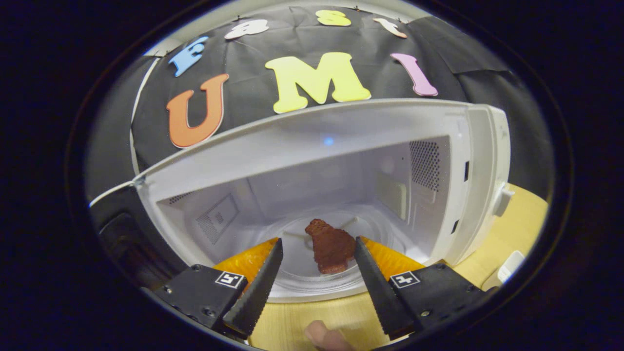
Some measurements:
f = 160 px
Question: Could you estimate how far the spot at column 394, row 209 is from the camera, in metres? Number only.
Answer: 0.230

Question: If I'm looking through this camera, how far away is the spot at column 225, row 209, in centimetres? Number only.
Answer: 25.0

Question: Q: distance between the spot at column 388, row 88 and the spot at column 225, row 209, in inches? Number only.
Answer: 27.4

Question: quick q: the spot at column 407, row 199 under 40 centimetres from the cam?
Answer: Yes.

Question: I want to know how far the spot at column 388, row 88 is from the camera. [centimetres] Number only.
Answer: 47.1

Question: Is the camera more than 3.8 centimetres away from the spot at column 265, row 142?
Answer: Yes.

